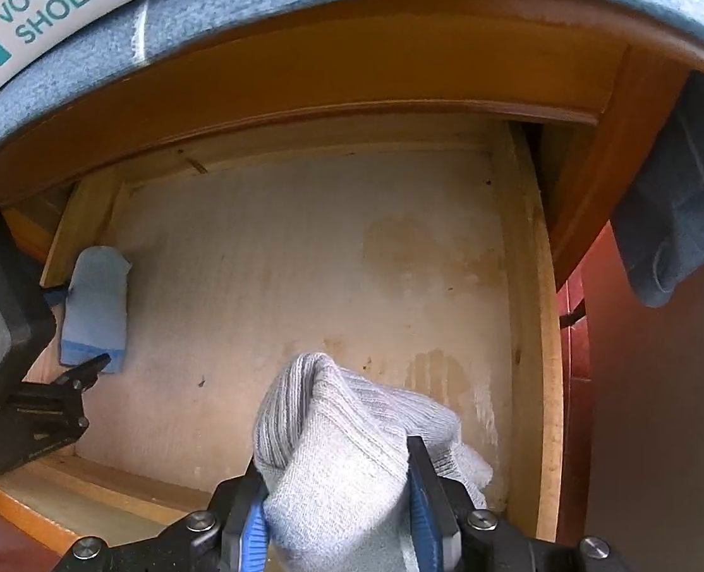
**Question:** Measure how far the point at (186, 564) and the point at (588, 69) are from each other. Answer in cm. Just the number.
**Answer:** 18

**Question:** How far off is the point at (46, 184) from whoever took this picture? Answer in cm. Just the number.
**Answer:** 18

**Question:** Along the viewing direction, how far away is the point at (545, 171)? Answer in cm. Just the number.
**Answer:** 20

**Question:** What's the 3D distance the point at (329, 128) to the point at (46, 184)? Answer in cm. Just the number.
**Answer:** 21

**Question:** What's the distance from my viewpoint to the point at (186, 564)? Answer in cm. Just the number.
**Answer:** 5

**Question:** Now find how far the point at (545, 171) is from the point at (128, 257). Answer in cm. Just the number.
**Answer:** 34

